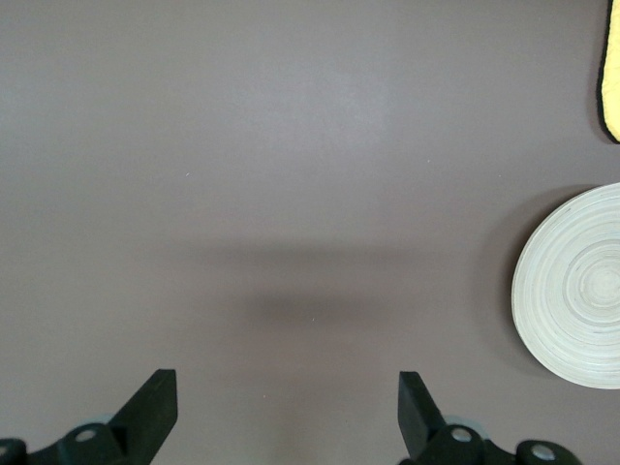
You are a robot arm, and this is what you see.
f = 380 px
Operator: Point to a plate. If something is missing from the image, reply null.
Robot: 572,286
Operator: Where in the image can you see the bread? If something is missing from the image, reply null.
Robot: null
